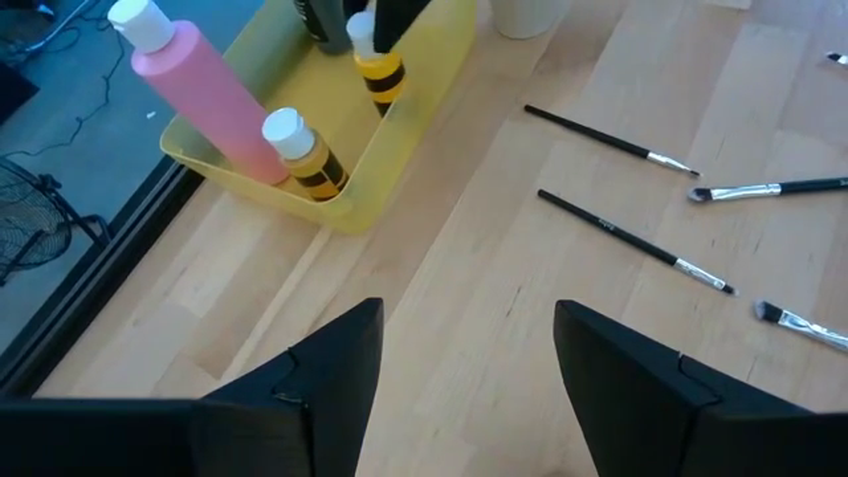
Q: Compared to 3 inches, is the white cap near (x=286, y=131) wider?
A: no
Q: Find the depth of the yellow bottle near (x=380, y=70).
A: approx. 12.7 inches
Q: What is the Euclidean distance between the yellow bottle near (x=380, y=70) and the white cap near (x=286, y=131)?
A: approx. 3.7 inches
